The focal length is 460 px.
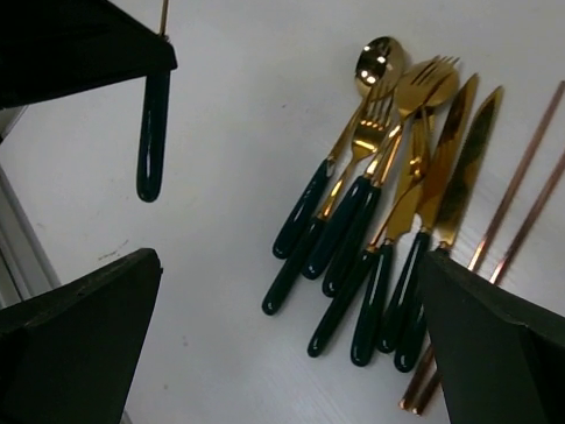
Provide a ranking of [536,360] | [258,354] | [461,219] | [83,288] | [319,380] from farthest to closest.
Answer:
1. [258,354]
2. [319,380]
3. [461,219]
4. [83,288]
5. [536,360]

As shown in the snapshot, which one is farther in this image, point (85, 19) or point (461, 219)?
point (461, 219)

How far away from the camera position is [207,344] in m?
0.368

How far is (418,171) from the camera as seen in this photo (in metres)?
0.308

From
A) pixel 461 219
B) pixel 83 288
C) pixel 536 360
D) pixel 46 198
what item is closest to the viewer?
pixel 536 360

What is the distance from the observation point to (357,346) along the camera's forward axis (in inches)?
11.71

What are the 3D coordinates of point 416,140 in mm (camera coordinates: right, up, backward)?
(93, 50, -313)

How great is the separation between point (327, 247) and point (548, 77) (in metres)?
0.183

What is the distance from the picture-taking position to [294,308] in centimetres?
33.6

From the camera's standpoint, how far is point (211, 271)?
0.381m

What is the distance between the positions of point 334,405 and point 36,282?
0.354m

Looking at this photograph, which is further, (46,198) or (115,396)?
(46,198)

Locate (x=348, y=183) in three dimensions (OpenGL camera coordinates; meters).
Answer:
(0.049, 0.021, -0.337)

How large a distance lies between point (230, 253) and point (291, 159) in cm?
9.2

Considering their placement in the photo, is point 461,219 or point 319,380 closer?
point 461,219

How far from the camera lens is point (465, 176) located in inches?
11.54

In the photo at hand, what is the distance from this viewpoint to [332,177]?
34.5 centimetres

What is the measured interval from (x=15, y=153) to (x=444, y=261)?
0.588 metres

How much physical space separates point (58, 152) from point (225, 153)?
24.0cm

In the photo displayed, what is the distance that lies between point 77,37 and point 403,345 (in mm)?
244

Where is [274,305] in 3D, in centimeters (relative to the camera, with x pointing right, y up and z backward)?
(-0.6, -6.8, -33.7)

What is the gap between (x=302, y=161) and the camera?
36.1 cm

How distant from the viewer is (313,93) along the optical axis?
37.0 cm
